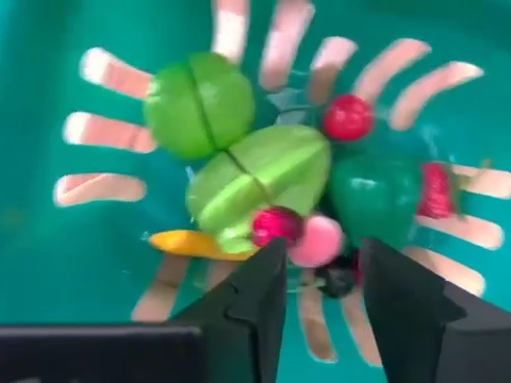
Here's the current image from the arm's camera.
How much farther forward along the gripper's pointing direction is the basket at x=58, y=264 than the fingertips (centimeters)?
2.5cm
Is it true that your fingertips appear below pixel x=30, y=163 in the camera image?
Yes
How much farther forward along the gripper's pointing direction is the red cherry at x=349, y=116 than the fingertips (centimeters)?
8.6cm
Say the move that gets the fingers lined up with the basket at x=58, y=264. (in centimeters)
Left: 10.9cm; down: 2.0cm
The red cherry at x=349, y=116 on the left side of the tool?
No
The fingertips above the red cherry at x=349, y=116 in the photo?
No
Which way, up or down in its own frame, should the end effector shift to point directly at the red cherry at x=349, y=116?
Up
